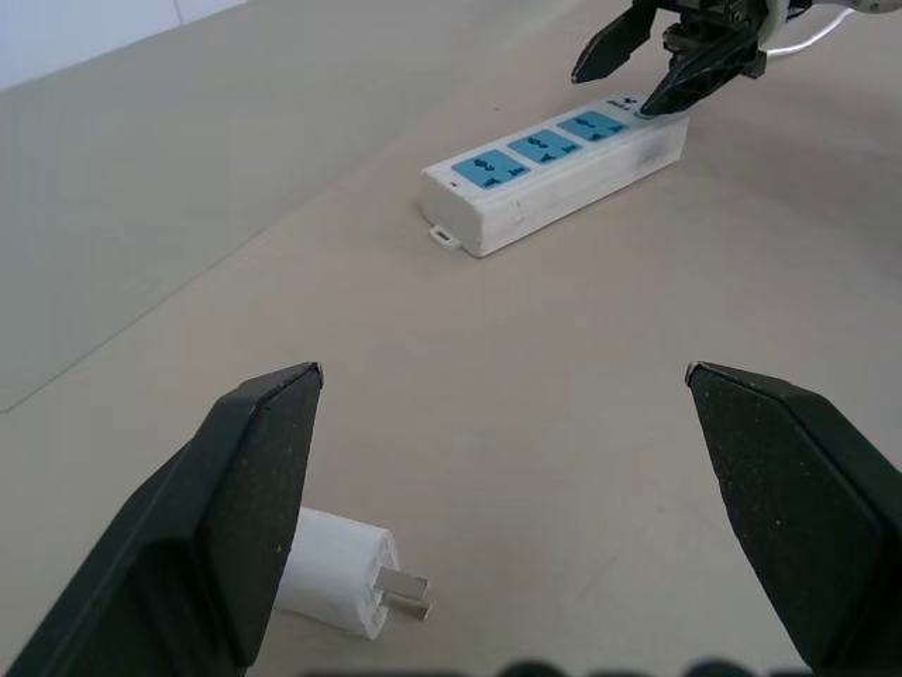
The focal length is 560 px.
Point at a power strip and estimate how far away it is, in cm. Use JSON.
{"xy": [496, 193], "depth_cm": 29.2}
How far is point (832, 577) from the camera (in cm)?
6.6
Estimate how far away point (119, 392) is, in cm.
24.8
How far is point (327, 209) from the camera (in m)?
0.342
